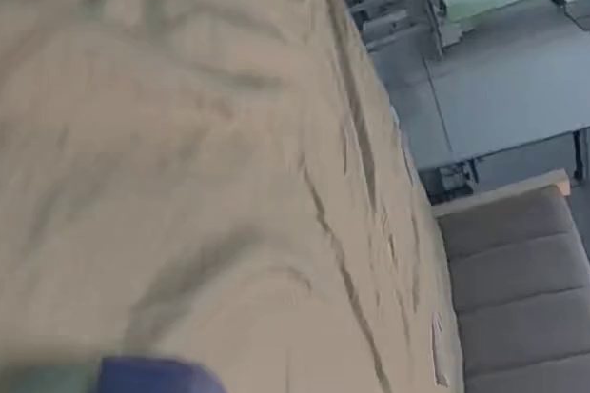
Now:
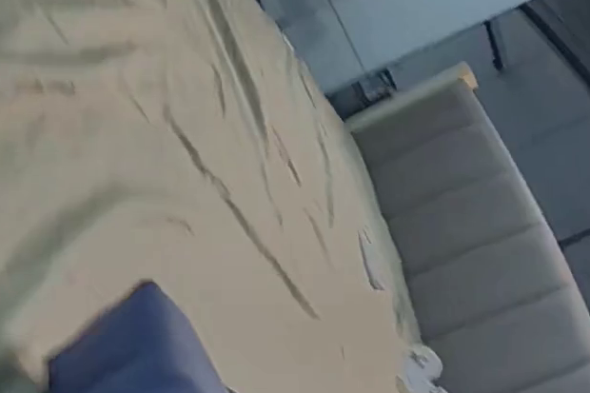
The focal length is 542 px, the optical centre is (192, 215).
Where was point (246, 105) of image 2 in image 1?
[361, 169]
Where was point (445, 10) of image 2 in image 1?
[543, 112]
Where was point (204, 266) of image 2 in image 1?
[315, 331]
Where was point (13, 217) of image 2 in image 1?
[159, 238]
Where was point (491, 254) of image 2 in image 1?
[554, 369]
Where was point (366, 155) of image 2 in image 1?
[448, 245]
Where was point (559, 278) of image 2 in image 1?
out of view
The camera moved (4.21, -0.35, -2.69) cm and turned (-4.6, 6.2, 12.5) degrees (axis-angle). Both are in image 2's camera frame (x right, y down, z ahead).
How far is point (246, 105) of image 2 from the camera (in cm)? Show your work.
Match in image 1: (361, 169)
Lens distortion: too large to triangulate
Depth ~ 62.6 cm
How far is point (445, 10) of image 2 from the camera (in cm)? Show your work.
Match in image 1: (543, 112)
Lens distortion: too large to triangulate
Depth ~ 285.3 cm
